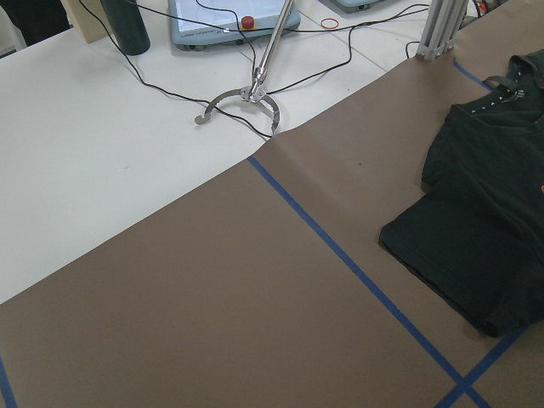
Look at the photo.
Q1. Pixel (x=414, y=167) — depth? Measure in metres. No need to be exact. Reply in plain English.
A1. Relative to the camera, pixel (x=414, y=167) sits at a depth of 0.58m.

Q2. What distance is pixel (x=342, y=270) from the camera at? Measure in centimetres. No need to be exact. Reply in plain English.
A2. Pixel (x=342, y=270) lies at roughly 50cm from the camera.

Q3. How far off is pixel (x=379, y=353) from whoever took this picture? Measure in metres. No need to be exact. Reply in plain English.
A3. In this image, the depth of pixel (x=379, y=353) is roughly 0.44m.

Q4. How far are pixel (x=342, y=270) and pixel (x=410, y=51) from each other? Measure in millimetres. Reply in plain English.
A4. The distance from pixel (x=342, y=270) to pixel (x=410, y=51) is 611mm.

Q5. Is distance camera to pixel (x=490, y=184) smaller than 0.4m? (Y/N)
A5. N

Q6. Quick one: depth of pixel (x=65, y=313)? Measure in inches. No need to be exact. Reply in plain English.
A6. Looking through the camera, pixel (x=65, y=313) is about 19in away.

